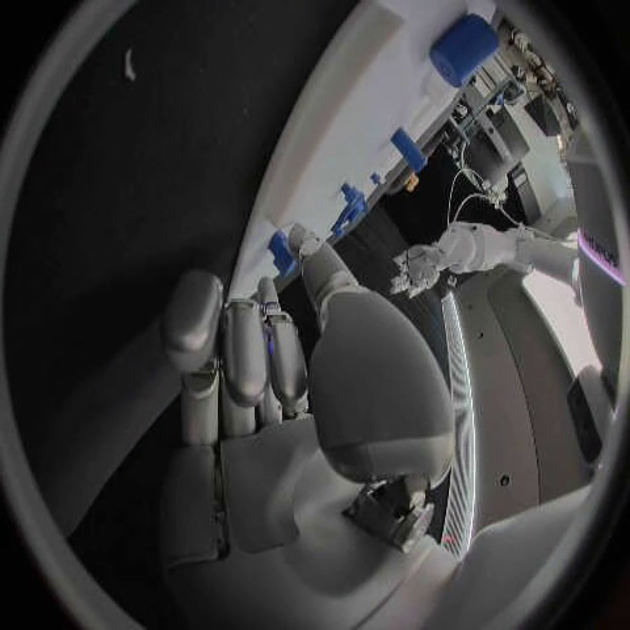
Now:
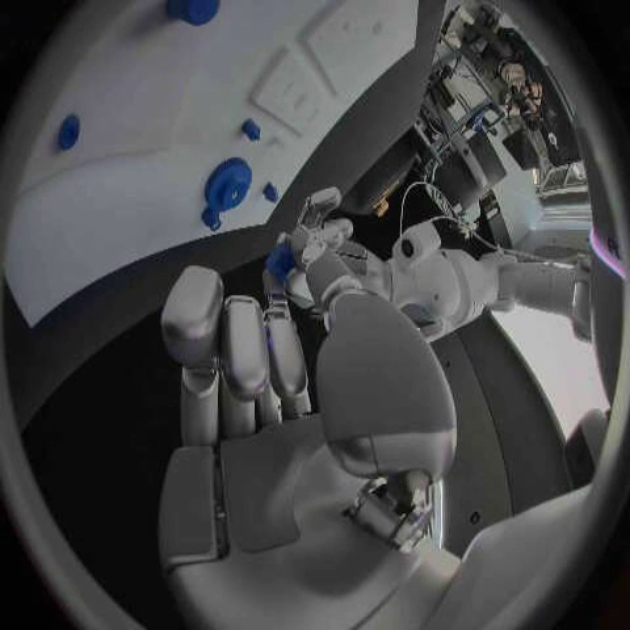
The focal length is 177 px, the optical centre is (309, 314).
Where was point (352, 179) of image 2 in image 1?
[398, 174]
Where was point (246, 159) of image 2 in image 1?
[362, 192]
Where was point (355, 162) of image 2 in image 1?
[404, 164]
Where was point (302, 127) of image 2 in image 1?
[391, 167]
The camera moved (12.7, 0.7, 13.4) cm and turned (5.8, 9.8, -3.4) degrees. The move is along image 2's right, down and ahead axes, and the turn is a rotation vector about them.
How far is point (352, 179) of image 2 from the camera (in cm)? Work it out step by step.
In image 1: (398, 174)
Lens distortion: too large to triangulate
Estimated depth ≈ 52.8 cm
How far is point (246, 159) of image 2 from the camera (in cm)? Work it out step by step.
In image 1: (362, 192)
Lens distortion: too large to triangulate
Estimated depth ≈ 17.0 cm
